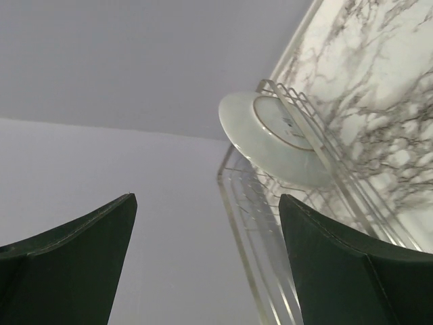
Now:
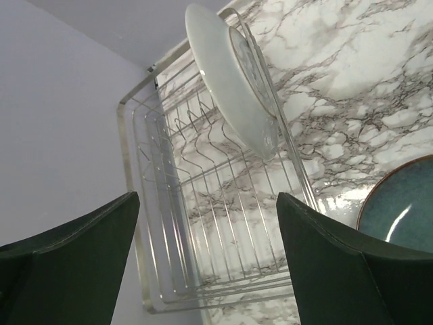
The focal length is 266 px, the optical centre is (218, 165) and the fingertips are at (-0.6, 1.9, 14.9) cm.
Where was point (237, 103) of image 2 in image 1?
[268, 154]
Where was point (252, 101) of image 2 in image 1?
[282, 148]
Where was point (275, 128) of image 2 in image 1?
[316, 159]
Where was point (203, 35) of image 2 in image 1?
[232, 116]
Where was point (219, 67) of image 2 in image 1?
[246, 134]
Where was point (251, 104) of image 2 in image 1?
[282, 150]
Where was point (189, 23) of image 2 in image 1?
[222, 112]
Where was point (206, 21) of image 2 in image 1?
[235, 104]
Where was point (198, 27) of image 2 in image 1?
[228, 112]
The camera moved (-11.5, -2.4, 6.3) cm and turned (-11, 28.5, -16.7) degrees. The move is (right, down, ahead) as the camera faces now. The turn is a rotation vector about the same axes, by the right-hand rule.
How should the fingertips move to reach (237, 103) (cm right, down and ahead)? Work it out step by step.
In image 1: (268, 154)
Lens distortion: small
Corrected for the turn = (268, 154) rotated by (11, -28.5, 16.7) degrees = (143, 96)
Disparity in x = 143 - 237 = -94 px
Pixels from centre = 143 - 218 = -75 px
Depth = (focal length × move right - pixels from centre × move ahead) / disparity = (266 × (-11.5) - (-75) × 6.3) / (-94) = (-3059 - (-472.5)) / (-94) = -2586.5 / (-94) = 27.5 cm
Right of the camera = (x - centre x) × depth / focal length = (237 - 218) × 27.5 / 266 = 2.0 cm
Down from the camera = (y - centre y) × depth / focal length = (103 - 165) × 27.5 / 266 = -6.4 cm
From the fingertips = (right, down, depth) - fingertips = (2.0, -6.4, 27.5) - (-0.6, 1.9, 14.9) = (2.6, -8.3, 12.6) cm
Between the fingers? no
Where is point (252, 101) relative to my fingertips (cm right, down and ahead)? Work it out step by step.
In image 1: (282, 148)
Lens distortion: small
Corrected for the turn = (282, 148) rotated by (11, -28.5, 16.7) degrees = (158, 95)
Disparity in x = 158 - 252 = -94 px
Pixels from centre = 158 - 218 = -60 px
Depth = (focal length × move right - pixels from centre × move ahead) / disparity = (266 × (-11.5) - (-60) × 6.3) / (-94) = (-3059 - (-378)) / (-94) = -2681 / (-94) = 28.5 cm
Right of the camera = (x - centre x) × depth / focal length = (252 - 218) × 28.5 / 266 = 3.6 cm
Down from the camera = (y - centre y) × depth / focal length = (101 - 165) × 28.5 / 266 = -6.9 cm
From the fingertips = (right, down, depth) - fingertips = (3.6, -6.9, 28.5) - (-0.6, 1.9, 14.9) = (4.2, -8.8, 13.6) cm
Between the fingers? no
